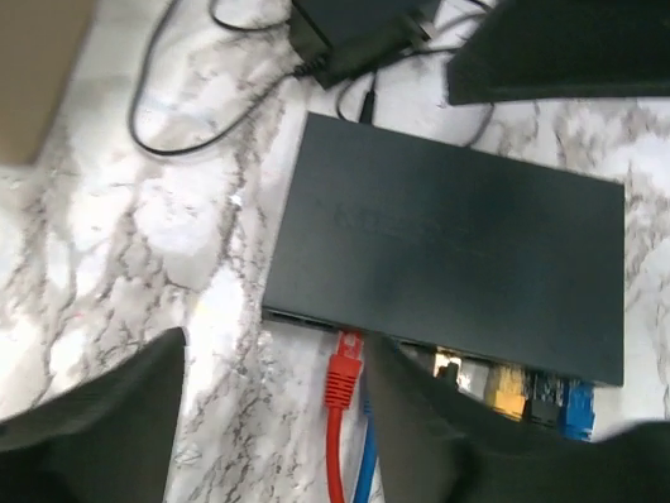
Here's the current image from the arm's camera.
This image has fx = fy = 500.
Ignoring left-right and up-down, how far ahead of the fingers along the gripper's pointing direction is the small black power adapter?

About 7.0 inches.

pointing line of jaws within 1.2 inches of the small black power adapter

No.

